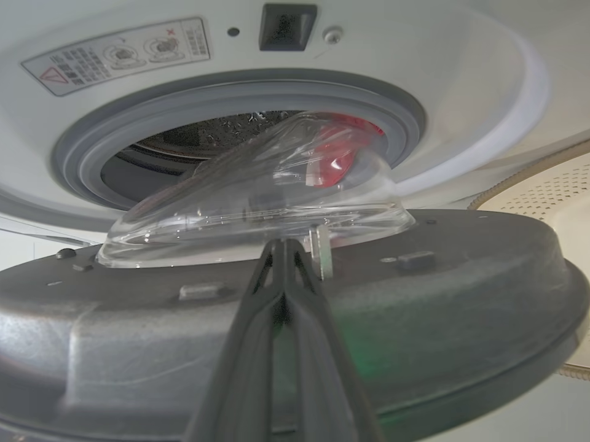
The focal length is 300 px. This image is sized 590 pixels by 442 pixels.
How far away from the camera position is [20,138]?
0.15 metres

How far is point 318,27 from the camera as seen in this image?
0.12 metres

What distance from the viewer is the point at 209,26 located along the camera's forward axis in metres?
0.11

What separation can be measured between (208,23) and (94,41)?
0.04 m

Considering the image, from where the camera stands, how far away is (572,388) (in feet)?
1.27

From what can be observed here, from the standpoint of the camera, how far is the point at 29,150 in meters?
0.17

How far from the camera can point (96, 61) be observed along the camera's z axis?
114mm

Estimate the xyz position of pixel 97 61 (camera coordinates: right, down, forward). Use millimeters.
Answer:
(-77, -63, 115)

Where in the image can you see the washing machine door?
[174,344]

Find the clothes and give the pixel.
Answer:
[338,161]

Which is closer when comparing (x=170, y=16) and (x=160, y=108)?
(x=170, y=16)

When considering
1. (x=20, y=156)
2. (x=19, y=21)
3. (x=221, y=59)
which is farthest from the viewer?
(x=20, y=156)

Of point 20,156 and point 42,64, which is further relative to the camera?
point 20,156

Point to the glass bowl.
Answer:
(249, 203)

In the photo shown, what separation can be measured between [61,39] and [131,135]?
6.6 cm

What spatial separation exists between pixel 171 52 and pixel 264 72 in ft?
0.14

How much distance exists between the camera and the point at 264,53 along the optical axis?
130mm

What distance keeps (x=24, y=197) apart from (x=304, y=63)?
25.0cm

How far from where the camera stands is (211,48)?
0.12 meters

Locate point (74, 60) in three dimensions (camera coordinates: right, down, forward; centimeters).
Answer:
(-8.4, -6.2, 11.1)
